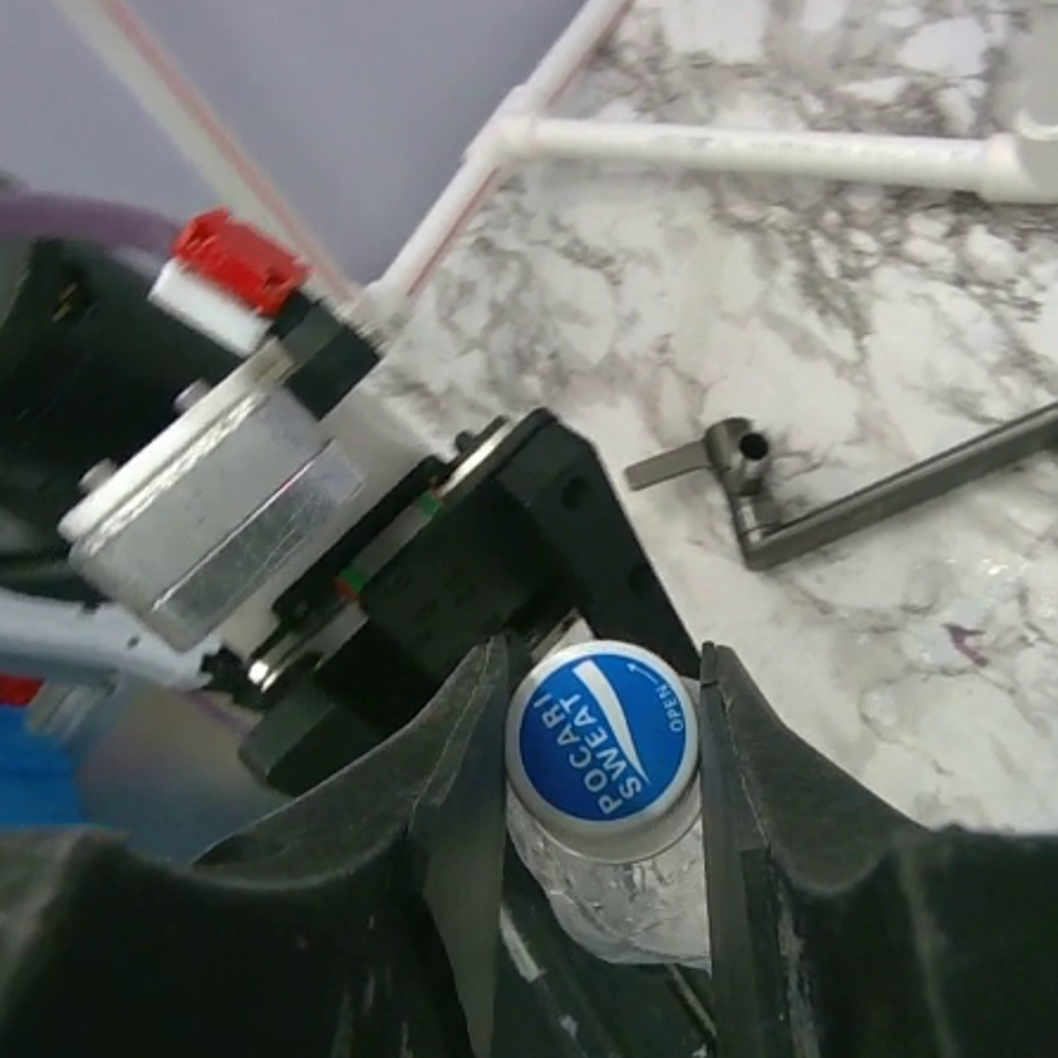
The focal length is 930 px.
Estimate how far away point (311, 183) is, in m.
0.688
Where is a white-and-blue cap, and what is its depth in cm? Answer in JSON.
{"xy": [606, 715], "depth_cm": 12.7}
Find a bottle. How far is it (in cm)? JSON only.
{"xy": [606, 829], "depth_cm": 12.6}
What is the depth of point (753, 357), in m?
0.558
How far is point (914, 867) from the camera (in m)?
0.034
